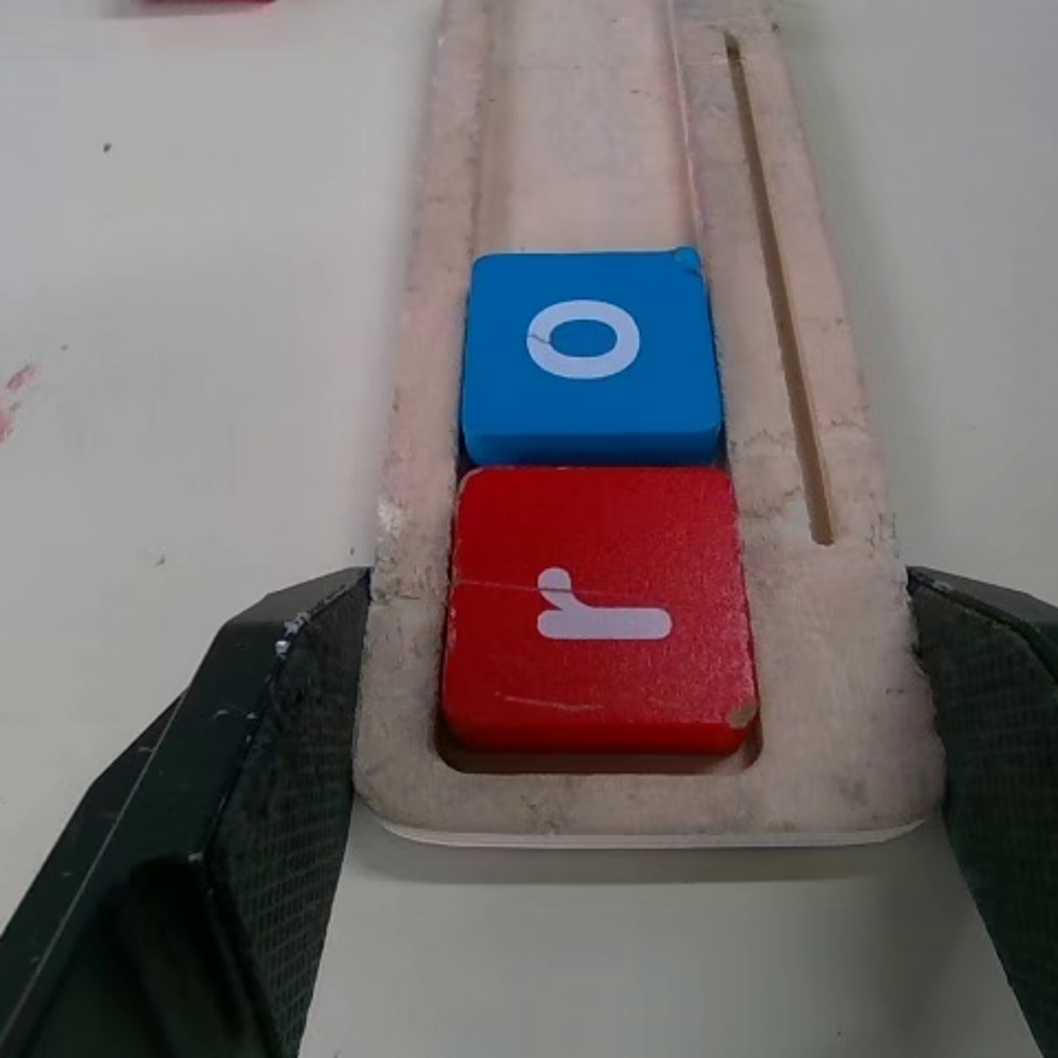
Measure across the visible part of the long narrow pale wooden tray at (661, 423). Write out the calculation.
Physical span ≈ 6.0 cm
Edges: (389, 423), (867, 423)
Apparent span = 867 - 389 = 478 px
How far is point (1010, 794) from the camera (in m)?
0.077
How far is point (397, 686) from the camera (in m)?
0.091
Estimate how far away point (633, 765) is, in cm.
8.8
